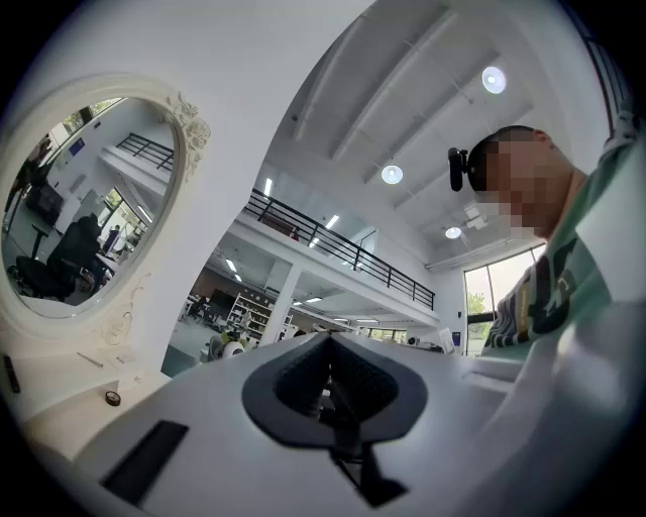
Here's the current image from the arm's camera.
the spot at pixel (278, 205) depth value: 3.83 m
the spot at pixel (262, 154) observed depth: 1.00 m
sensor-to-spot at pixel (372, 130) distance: 3.49 m
